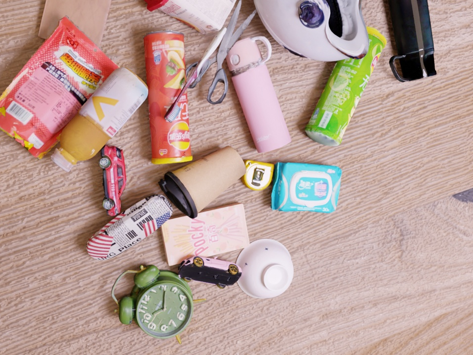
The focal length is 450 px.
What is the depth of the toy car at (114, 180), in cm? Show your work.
Opposite edges: (110, 145), (116, 215)
Real size across the line of sight ≈ 11.9 cm
Size in the image = √((116 - 110)² + (215 - 145)²) = 70 px
Distance = focal length × real size / size in the image = 450 × 11.9 / 70 = 76.5 cm
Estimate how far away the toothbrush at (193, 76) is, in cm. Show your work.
Opposite edges: (225, 28), (167, 121)
Real size across the line of sight ≈ 18.0 cm
Size in the image = √((225 - 167)² + (121 - 28)²) = 110 px
Distance = focal length × real size / size in the image = 450 × 18.0 / 110 = 73.6 cm
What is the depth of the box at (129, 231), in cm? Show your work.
Opposite edges: (89, 255), (169, 201)
Real size across the line of sight ≈ 16.5 cm
Size in the image = √((169 - 89)² + (255 - 201)²) = 97 px
Distance = focal length × real size / size in the image = 450 × 16.5 / 97 = 76.5 cm
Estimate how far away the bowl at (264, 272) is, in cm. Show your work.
Opposite edges: (264, 238), (264, 298)
Real size across the line of sight ≈ 11.2 cm
Size in the image = 298 - 238 = 60 px
Distance = focal length × real size / size in the image = 450 × 11.2 / 60 = 84.0 cm
